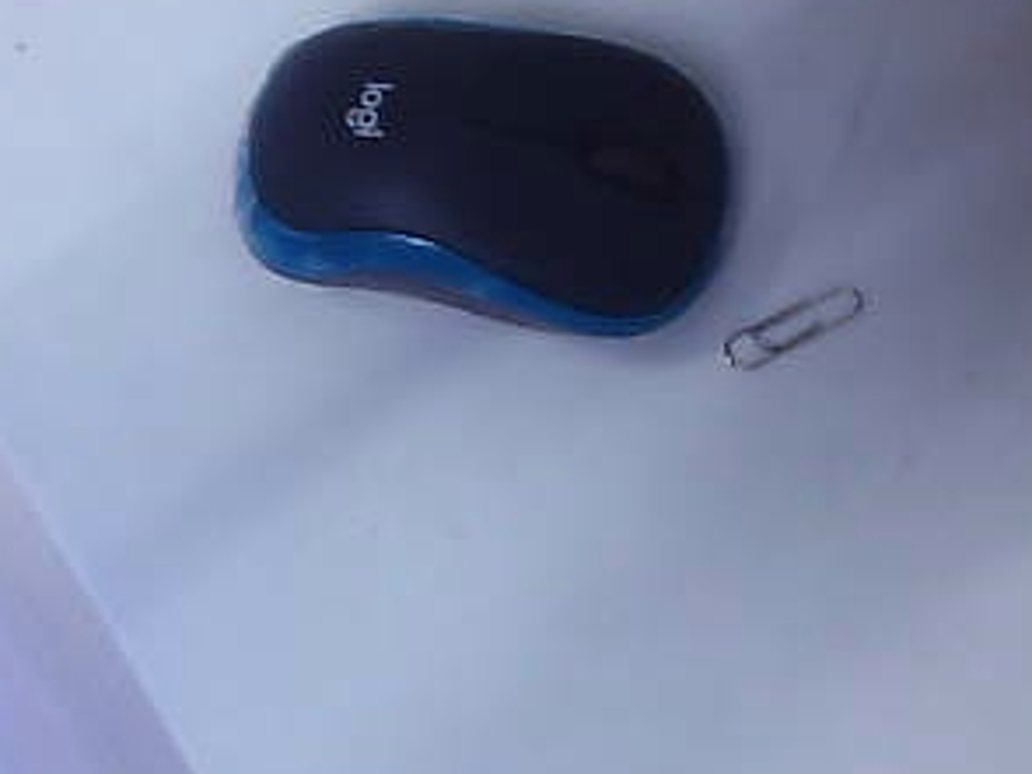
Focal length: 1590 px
(1) Moving leftward in the image from the paper clip, is the gripper heading away from or toward the mouse?
Solution: Toward
(2) Because of the paper clip, which side of the frame is the safe lane, right or left?
Solution: Left
